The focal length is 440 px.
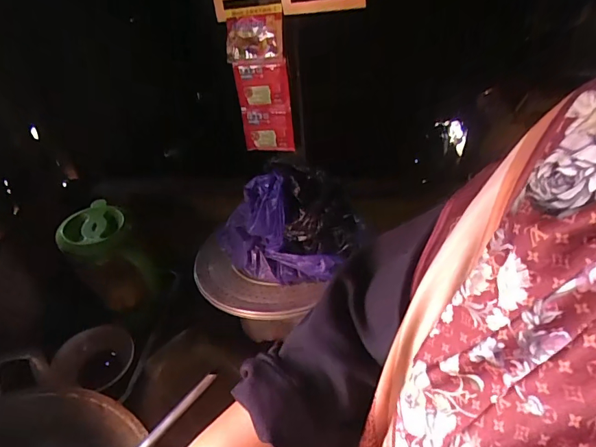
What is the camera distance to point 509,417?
225mm

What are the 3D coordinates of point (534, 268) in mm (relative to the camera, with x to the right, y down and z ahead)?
(121, 23, 236)

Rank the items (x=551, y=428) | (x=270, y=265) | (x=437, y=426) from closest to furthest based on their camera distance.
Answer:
1. (x=551, y=428)
2. (x=437, y=426)
3. (x=270, y=265)

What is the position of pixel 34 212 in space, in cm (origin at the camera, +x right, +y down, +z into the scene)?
(-54.7, -2.4, 86.4)

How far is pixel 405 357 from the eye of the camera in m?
0.339

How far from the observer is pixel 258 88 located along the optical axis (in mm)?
743

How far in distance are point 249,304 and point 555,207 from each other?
482 millimetres

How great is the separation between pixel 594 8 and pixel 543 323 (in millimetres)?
1848

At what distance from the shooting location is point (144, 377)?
2.390ft

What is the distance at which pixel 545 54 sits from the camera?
1.749 meters

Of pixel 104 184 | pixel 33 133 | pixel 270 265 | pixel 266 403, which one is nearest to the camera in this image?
pixel 266 403

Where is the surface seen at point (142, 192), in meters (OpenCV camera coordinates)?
(-0.384, -0.075, 1.047)

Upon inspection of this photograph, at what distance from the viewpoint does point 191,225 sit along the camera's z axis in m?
1.177

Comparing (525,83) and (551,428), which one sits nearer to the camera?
(551,428)

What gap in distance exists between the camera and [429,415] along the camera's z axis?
0.289 meters

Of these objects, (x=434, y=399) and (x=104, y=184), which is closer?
(x=434, y=399)

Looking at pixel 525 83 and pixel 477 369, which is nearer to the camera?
pixel 477 369

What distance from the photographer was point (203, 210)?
113.9 cm

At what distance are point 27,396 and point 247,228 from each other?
38.0cm

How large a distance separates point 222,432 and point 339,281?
0.162 m

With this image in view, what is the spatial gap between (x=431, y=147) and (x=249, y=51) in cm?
163.4

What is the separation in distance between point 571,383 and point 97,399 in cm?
53.6

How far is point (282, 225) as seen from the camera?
25.02 inches
